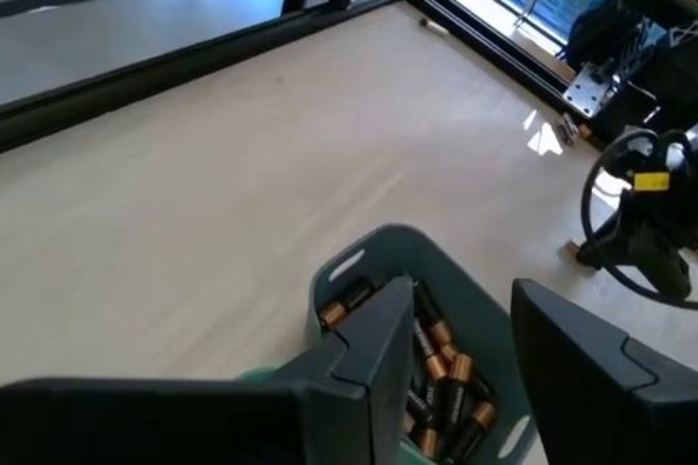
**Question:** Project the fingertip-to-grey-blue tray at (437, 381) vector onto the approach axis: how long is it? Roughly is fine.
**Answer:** approx. 15 cm

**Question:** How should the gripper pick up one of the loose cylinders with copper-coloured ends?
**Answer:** Grip it gently around the middle.

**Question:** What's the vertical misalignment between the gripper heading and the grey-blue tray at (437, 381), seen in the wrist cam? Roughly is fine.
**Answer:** 15 cm down

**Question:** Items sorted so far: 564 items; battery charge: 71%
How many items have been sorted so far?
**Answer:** So far, 564 items have been sorted.

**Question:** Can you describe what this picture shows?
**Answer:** A robot gripper's dark fingers reach over a bin of batteries on a pale table, with a dark frame along the table's edges and some black equipment with a cable on the right.

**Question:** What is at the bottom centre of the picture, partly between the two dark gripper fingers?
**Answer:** It is a grey-green plastic bin with batteries in it.

